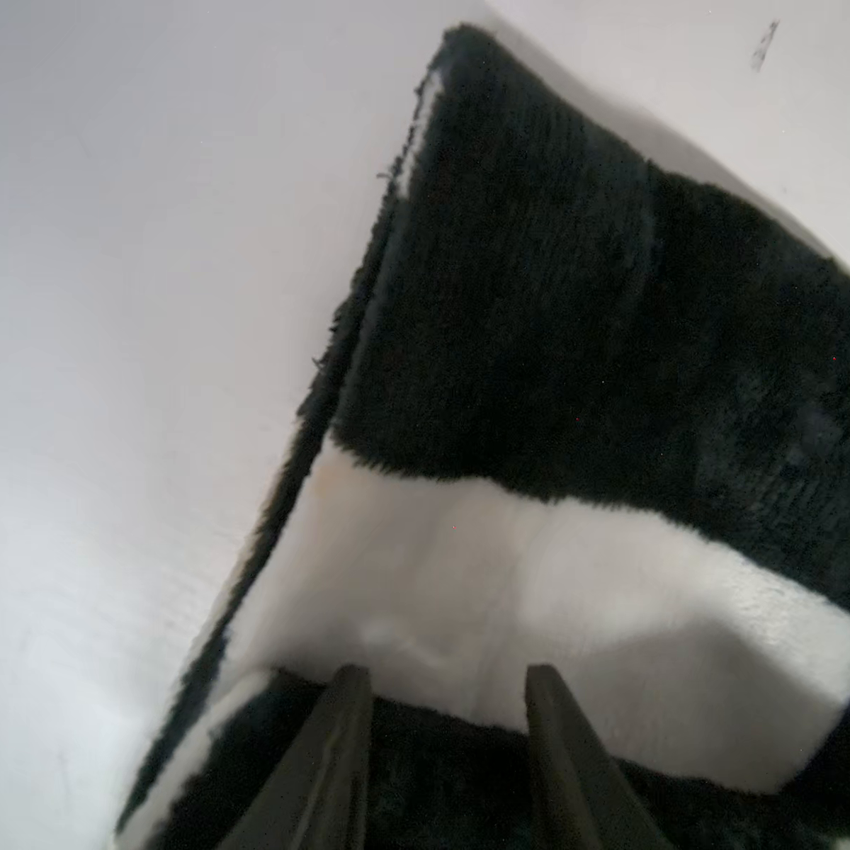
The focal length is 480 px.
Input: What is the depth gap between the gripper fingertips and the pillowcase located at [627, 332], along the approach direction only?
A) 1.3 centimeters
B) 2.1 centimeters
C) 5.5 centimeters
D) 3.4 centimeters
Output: D
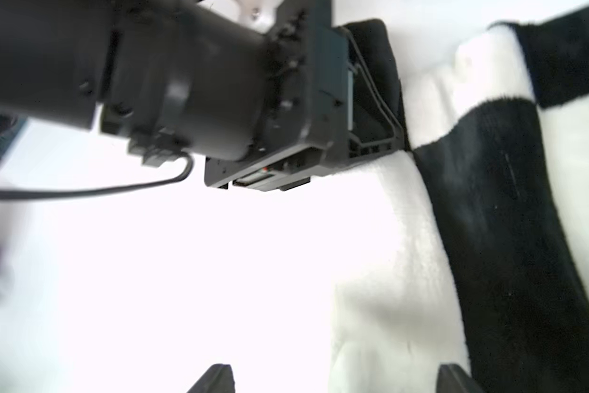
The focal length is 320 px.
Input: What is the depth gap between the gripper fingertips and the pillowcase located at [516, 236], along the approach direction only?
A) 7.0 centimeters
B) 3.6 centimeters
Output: A
